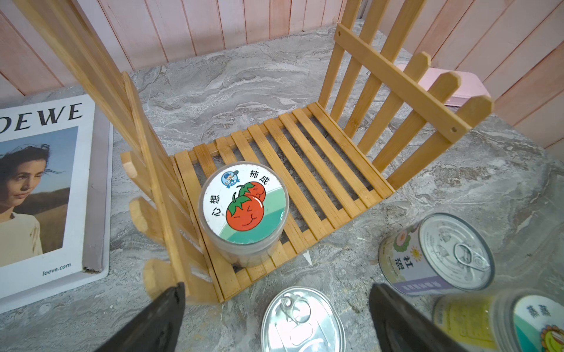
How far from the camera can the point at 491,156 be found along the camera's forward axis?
379 millimetres

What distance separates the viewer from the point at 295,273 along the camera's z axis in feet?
0.828

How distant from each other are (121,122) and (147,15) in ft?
1.337

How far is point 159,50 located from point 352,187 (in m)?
0.493

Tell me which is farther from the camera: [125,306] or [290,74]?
[290,74]

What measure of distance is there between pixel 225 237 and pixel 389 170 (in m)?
0.306

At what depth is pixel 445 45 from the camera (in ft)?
1.721

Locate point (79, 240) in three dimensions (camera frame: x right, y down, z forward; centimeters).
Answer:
(-21.3, 6.2, 21.2)

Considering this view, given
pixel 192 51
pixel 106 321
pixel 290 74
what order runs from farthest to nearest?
pixel 192 51, pixel 290 74, pixel 106 321

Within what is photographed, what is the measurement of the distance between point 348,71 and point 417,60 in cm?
9.7

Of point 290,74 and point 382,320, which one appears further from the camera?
point 290,74

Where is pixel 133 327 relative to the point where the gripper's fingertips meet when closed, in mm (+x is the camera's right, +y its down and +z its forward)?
(-48, -4, -30)

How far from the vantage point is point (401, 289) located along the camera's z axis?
248 mm

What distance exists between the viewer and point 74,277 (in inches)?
8.15

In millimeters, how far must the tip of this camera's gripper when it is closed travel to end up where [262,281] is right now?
165

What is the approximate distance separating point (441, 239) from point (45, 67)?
2.253 feet

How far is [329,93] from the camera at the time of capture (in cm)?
34.8

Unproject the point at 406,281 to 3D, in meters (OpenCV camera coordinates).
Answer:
(0.151, 0.112, 0.231)

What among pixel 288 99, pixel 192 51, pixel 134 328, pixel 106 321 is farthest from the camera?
pixel 192 51

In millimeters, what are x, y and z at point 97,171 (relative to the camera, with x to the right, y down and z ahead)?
(-243, -11, 267)

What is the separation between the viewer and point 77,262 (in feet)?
0.665

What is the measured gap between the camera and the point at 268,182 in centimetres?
18.9

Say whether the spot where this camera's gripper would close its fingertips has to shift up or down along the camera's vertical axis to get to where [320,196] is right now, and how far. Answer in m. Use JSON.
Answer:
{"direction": "up", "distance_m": 0.027}

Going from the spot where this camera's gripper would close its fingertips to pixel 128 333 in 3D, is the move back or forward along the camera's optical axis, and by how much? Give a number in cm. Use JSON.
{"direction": "back", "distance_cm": 3.2}

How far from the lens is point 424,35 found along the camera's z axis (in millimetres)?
554

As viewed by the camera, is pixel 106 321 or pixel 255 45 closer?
pixel 106 321

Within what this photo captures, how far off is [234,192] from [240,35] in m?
0.480
